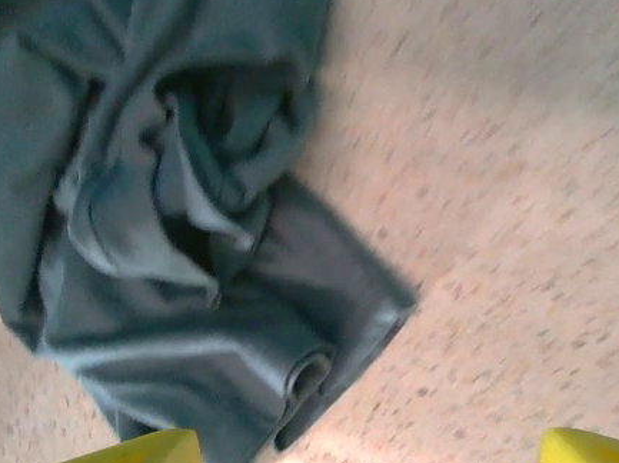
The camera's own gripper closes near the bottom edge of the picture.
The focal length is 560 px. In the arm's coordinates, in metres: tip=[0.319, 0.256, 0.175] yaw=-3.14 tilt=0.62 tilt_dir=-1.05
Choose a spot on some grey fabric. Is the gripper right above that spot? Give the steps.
Grey fabric: at (120, 70)
Going straight down, the gripper lands at: (487, 350)
Gap right in the image ≈ -0.148 m
Gap up in the image ≈ 0.124 m
Image right, in the arm's axes = (cos(yaw), sin(yaw)) = (cos(-3.14), sin(-3.14)) = (-1.000, -0.002)
Image up, in the arm's axes = (-sin(yaw), cos(yaw)) = (0.002, -1.000)
Move = gap right × image right + gap up × image up = -0.148 × (-1.000, -0.002) + 0.124 × (0.002, -1.000) = (0.148, -0.124) m
New position = tip + move = (0.319, 0.256) + (0.148, -0.124) = (0.467, 0.132) m
Length of the move = √(0.148² + (-0.124)²) = 0.193 m
Lined up (within 0.02 m)? 0.193 ≥ 0.02, so no
